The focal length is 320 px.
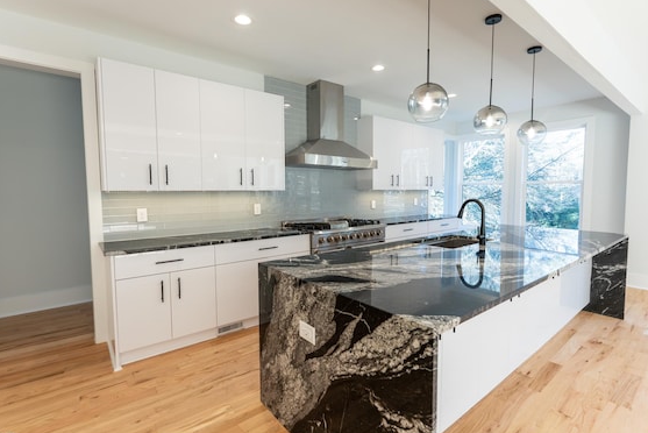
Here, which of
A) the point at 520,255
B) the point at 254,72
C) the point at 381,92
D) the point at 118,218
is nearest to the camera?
the point at 520,255

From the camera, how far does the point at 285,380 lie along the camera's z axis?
5.67 feet

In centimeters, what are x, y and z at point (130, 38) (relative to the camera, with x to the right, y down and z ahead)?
(-163, -149, 265)

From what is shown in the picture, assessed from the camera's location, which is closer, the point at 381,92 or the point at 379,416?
the point at 379,416

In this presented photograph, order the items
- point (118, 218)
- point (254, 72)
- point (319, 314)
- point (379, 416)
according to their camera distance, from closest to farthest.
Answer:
point (379, 416)
point (319, 314)
point (118, 218)
point (254, 72)

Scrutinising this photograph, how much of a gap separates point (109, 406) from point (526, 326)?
2.59 metres

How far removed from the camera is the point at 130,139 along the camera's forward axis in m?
2.50

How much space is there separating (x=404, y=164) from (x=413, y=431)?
4.06 metres

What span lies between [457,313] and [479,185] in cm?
551

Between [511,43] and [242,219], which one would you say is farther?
[242,219]

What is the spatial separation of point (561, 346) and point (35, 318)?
16.2 feet

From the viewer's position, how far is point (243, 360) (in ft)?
8.13

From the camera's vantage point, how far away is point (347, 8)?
2237mm

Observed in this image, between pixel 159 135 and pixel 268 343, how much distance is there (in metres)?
1.91

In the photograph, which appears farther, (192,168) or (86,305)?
(86,305)

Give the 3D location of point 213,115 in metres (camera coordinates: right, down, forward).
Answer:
(-1.01, -0.92, 2.92)

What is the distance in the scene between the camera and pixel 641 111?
406 cm

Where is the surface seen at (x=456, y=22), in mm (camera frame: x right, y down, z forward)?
(985, -1448, 2428)

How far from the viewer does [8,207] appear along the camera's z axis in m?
3.30

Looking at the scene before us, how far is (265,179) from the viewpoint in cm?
336

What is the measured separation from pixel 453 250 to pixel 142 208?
258cm

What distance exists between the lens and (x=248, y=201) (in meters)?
3.51

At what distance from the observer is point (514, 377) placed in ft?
7.55
